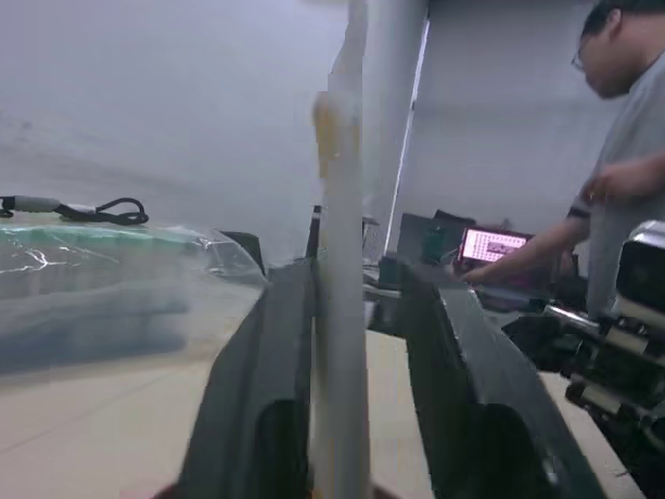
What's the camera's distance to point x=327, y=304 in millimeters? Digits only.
93
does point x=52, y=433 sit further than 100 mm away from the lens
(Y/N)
Y
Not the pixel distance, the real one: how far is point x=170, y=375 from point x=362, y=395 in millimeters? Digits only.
356
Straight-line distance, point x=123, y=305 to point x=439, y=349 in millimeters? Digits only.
398
